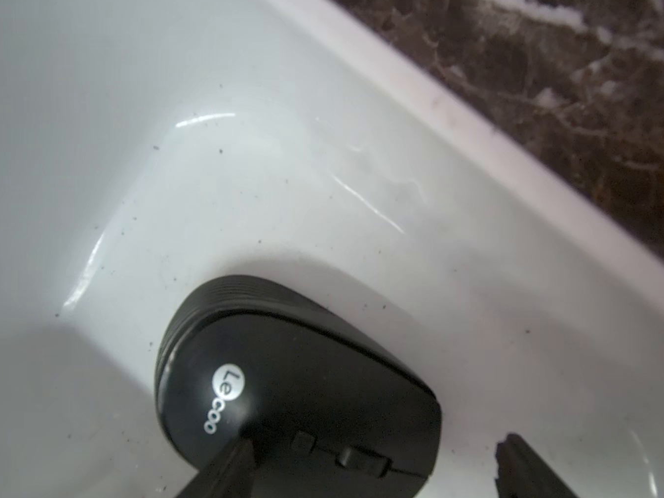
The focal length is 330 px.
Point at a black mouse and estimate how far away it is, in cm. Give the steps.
Location: (270, 374)
Edges: (164, 337), (429, 475)
Size in the image = √((429 - 164)² + (475 - 337)²) = 299 px
Actual size ≈ 9.3 cm
Depth = focal length · actual size / size in the image = 330 · 9.3 / 299 = 10.3 cm
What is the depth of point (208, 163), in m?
0.125
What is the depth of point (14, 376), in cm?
12.1
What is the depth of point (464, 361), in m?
0.120
